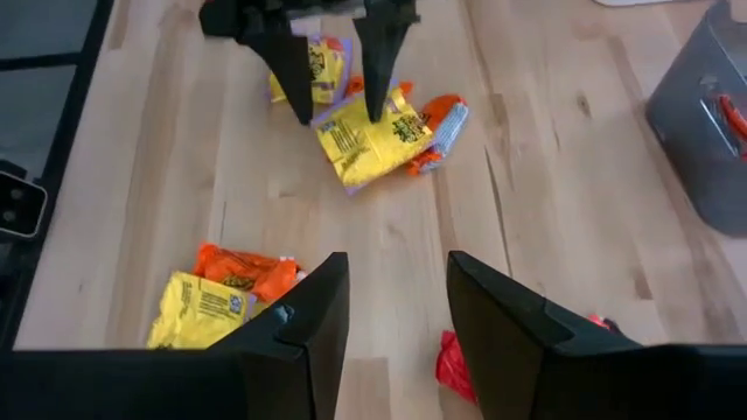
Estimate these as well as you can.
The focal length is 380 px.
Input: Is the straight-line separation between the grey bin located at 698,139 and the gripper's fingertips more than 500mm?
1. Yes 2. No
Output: 2. No
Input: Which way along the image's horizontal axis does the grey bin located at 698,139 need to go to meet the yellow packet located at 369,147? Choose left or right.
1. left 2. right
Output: 1. left
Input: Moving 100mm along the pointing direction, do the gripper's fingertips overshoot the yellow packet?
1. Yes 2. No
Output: 2. No
